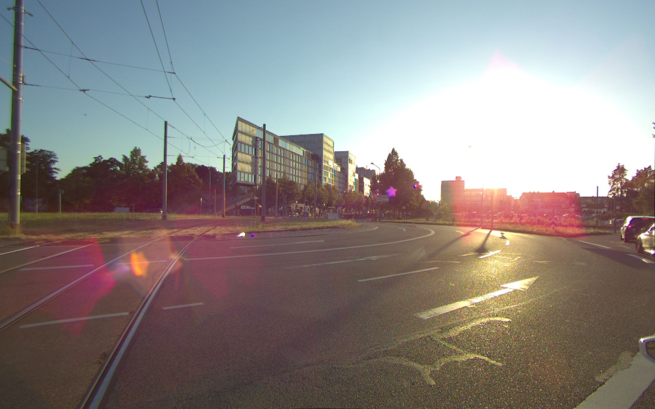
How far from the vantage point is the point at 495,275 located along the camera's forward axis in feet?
25.8

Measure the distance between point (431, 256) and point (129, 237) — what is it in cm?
1128

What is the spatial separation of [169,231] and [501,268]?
13647 mm

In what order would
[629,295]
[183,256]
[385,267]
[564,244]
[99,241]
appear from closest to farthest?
[629,295] < [385,267] < [183,256] < [99,241] < [564,244]

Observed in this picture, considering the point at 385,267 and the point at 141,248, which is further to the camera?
the point at 141,248

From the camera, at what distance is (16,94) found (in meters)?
12.7

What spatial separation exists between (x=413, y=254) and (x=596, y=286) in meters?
4.90

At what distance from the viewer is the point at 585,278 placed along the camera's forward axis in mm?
7855

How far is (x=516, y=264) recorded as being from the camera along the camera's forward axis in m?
9.62

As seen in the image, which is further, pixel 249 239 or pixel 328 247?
pixel 249 239

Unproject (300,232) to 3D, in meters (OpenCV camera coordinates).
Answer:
(-1.54, 1.27, 17.18)

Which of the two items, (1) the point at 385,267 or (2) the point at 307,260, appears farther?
(2) the point at 307,260

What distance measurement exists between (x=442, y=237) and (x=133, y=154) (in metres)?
67.5

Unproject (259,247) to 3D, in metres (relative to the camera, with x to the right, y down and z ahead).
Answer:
(-2.42, 1.33, 11.50)

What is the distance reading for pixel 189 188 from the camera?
71.4 metres

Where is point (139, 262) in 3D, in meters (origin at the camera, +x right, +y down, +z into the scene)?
(-4.56, 1.29, 8.05)

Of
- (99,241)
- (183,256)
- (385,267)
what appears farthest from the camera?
(99,241)

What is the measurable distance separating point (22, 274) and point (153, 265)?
2.30 m

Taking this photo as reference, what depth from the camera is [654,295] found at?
6400mm

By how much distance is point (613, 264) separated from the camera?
33.2ft

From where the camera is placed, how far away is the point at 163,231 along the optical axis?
51.5 ft

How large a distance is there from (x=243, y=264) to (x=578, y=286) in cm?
749

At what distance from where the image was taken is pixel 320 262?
9.01 m
